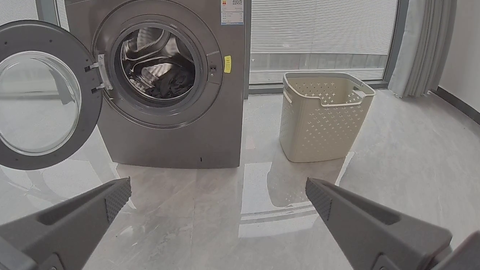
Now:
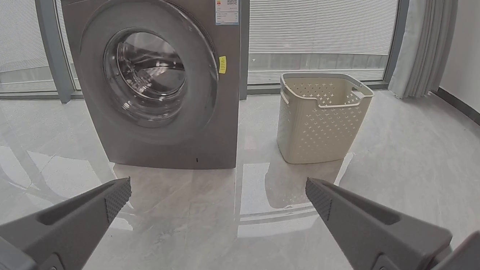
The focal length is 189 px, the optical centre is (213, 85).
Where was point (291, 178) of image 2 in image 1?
[294, 177]
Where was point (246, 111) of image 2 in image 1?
[248, 110]
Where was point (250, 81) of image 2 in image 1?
[251, 80]
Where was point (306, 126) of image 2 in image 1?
[308, 124]
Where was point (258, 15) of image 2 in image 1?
[256, 15]
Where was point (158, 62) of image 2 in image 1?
[161, 62]
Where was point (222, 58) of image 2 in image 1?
[227, 57]
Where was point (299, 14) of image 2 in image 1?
[299, 14]
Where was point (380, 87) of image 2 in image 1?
[380, 86]
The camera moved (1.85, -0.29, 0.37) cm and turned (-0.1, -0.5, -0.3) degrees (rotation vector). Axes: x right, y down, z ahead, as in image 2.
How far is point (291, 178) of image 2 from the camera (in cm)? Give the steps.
Same point in image 1: (294, 177)
Lens distortion: too large to triangulate
Estimated depth ≈ 70.9 cm
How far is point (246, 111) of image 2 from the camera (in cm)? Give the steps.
Same point in image 1: (248, 110)
Lens distortion: small
Without the rotation = (248, 110) rotated by (0.1, 0.5, 0.3) degrees = (250, 110)
Parallax in x = 250 − 246 = 4 px, too small to triangulate
Estimated depth ≈ 120.8 cm
